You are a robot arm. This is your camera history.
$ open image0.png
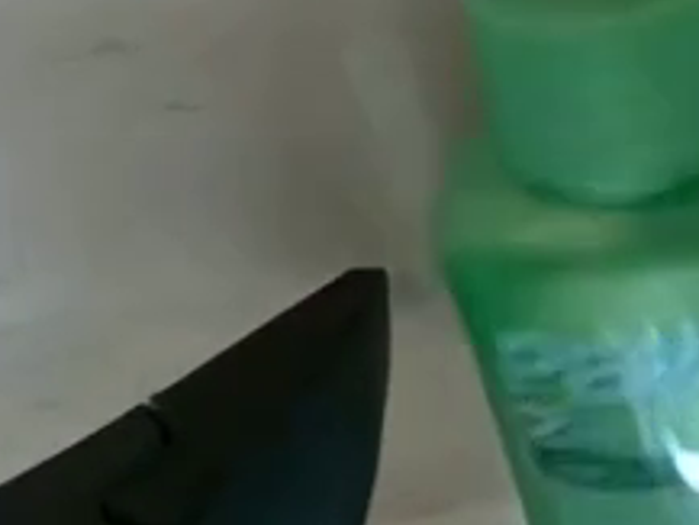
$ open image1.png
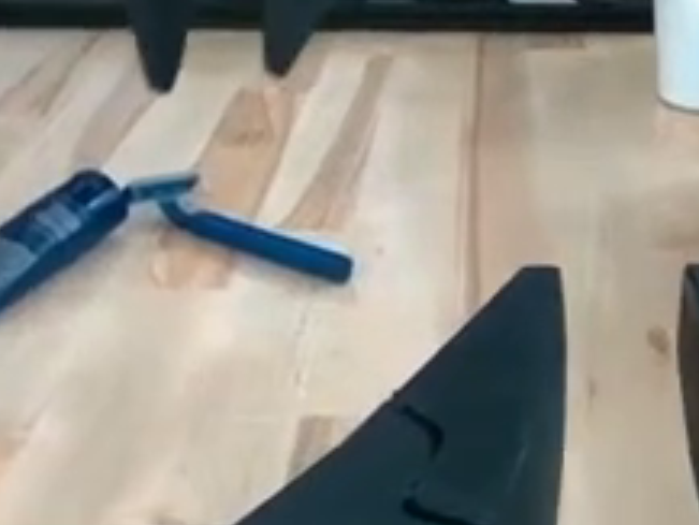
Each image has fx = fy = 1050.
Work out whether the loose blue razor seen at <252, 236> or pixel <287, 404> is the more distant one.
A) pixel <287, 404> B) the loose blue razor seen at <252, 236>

B

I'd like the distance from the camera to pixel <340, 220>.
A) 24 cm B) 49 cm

B

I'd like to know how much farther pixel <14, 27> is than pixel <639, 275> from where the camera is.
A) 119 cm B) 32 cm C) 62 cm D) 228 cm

B

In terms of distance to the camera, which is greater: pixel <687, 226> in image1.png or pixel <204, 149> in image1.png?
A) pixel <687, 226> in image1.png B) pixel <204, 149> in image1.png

B

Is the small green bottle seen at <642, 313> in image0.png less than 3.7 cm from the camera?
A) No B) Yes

A

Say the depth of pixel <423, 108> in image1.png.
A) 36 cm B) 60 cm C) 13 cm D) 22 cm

B

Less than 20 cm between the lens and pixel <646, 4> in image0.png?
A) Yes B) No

A

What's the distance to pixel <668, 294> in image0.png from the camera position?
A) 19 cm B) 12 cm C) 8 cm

C

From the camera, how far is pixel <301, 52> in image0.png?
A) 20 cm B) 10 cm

B

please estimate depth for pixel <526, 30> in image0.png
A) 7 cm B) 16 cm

A

